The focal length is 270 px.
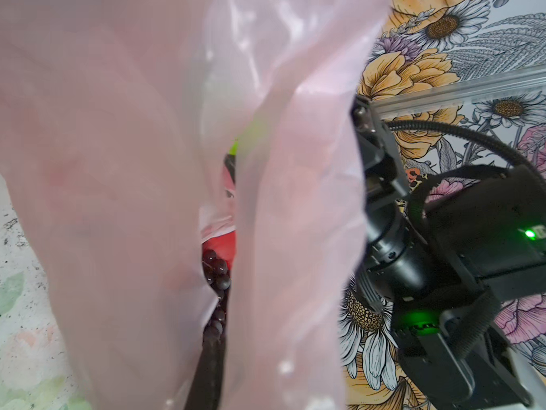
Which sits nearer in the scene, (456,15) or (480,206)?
(480,206)

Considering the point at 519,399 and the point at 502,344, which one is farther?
the point at 502,344

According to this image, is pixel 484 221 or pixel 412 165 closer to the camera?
pixel 484 221

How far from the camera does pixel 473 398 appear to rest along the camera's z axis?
23.0 cm

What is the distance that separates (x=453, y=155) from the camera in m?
0.78

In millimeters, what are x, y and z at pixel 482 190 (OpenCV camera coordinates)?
(132, -9, 206)

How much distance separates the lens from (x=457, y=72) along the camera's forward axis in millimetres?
746

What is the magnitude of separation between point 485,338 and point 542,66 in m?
0.74

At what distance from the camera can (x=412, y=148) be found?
2.687 feet

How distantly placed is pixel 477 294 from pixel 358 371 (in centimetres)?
61.8

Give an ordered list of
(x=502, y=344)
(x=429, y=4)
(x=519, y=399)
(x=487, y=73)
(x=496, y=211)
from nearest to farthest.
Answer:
(x=496, y=211) → (x=519, y=399) → (x=502, y=344) → (x=429, y=4) → (x=487, y=73)

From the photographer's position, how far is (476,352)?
221mm

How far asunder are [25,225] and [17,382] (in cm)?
11.4

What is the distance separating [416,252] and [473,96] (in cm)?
72.8

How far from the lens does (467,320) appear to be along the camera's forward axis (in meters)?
0.21

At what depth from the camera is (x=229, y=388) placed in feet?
0.23

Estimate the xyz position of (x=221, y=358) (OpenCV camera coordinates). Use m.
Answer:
(-0.016, 0.042, 0.080)

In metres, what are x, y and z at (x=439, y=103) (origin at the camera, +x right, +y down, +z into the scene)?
(0.424, -0.251, 0.806)

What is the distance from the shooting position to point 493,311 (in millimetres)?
212

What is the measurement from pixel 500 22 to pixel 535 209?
615 mm

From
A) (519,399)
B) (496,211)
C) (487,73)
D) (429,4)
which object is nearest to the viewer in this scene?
(496,211)

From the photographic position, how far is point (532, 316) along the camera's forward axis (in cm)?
65.1

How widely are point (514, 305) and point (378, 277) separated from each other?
60.8 centimetres
